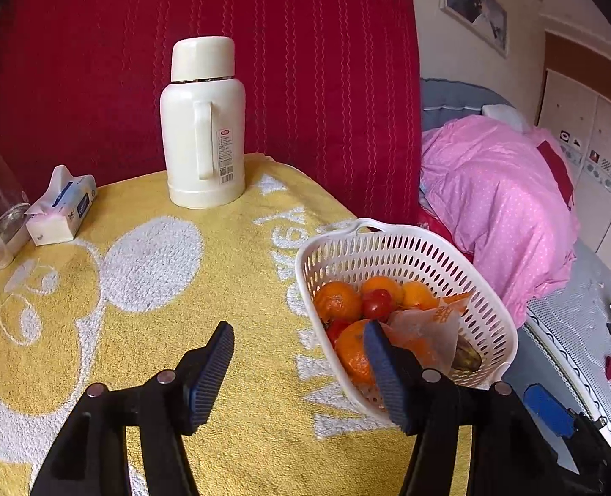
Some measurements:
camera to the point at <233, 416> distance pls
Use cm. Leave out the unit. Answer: 15.5
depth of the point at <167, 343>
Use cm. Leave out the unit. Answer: 19.1
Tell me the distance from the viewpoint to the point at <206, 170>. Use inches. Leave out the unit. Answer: 11.6
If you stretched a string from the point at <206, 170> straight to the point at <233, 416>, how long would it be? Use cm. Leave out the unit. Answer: 26.7
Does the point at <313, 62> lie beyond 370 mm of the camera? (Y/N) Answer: Y
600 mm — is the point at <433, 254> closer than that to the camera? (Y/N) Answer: Y
